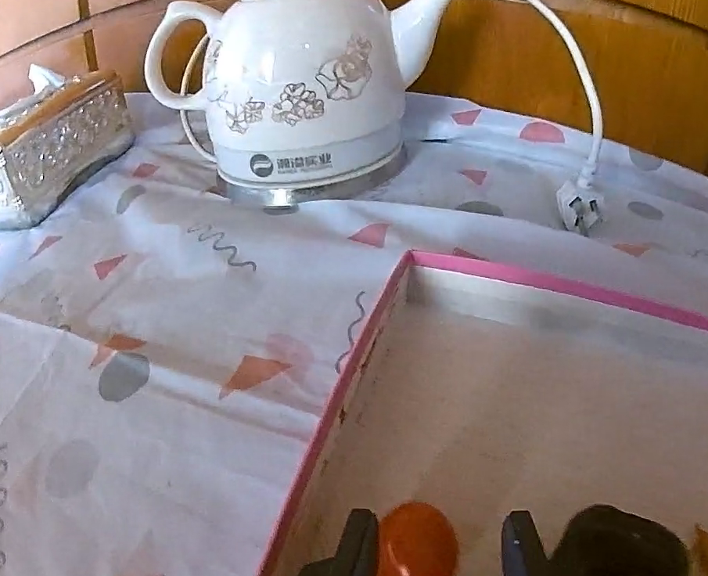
The real-world distance between the spot at (141, 522) and the spot at (68, 131) is approximately 15 inches.
Along the camera's viewing axis, the spot at (68, 131) is 15 inches out.
The vector from the spot at (649, 282) to the spot at (446, 17) has a length of 12 inches.
Of the pair the spot at (446, 17) and the spot at (141, 522), the one farther out is the spot at (446, 17).
The distance from the camera to the spot at (618, 287) is 9 inches.
The spot at (649, 282) is at a depth of 9 inches.
